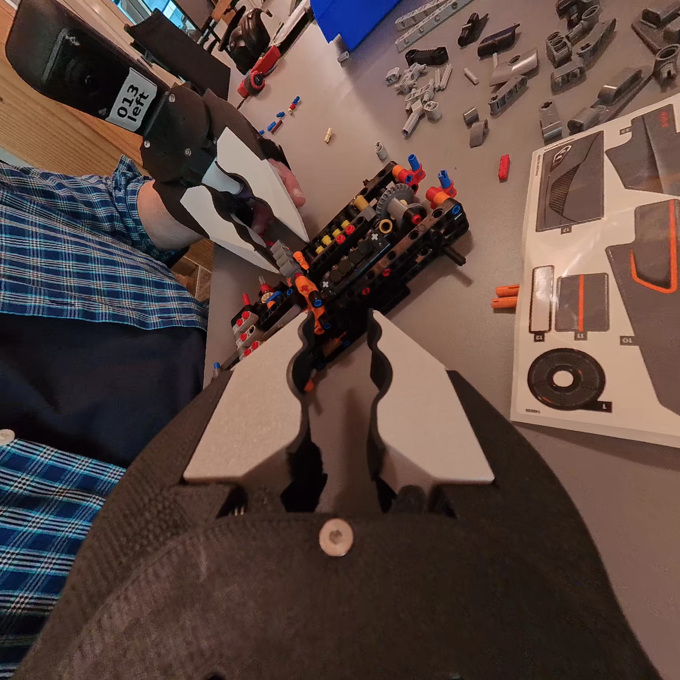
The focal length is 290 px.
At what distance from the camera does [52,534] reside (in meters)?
0.195

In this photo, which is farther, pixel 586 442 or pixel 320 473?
pixel 320 473

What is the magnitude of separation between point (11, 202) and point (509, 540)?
46.2 cm

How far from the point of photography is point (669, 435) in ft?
0.285

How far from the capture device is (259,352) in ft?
0.331

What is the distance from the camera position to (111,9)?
3883mm

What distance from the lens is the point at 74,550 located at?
0.664 feet

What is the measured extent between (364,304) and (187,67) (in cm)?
118.7

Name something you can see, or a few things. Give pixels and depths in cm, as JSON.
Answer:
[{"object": "chassis", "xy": [368, 250], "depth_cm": 16.6}]

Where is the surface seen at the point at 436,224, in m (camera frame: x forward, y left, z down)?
(0.154, -0.052, -0.063)

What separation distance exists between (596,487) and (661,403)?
3.4 cm

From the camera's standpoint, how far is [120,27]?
3.812 m

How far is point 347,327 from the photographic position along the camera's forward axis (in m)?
0.181

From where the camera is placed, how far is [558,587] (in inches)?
1.86

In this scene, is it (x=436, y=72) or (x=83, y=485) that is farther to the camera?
(x=436, y=72)

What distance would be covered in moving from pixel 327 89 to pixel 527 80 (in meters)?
0.304

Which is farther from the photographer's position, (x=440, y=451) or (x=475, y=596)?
(x=440, y=451)

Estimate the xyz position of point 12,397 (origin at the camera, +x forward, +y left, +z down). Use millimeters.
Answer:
(213, 244, 43)
